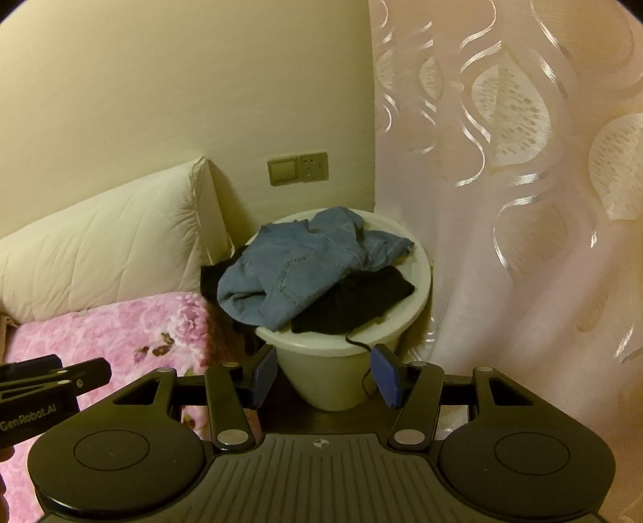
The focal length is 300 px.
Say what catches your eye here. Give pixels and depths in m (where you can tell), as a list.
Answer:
- thin black cord (357, 344)
- sheer pink curtain (522, 200): 0.285 m

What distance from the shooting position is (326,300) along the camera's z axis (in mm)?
627

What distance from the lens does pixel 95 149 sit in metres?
0.665

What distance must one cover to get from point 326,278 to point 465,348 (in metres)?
0.311

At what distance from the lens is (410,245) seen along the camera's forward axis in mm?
753

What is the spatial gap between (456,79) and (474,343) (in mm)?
467

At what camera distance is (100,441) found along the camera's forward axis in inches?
1.76

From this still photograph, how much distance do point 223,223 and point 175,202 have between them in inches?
9.54

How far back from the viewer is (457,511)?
34mm

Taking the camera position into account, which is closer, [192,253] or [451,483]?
[451,483]

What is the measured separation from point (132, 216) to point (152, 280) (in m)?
0.187

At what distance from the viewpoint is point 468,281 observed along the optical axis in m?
0.426

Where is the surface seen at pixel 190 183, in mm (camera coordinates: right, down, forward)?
(-338, -248, 723)

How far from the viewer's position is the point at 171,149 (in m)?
0.746

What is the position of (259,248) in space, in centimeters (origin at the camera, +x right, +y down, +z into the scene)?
(-14.8, -7.2, 75.6)

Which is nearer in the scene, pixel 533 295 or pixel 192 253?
pixel 533 295

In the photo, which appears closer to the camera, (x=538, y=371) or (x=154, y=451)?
(x=154, y=451)

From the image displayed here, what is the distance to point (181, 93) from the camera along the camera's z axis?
64.7 centimetres
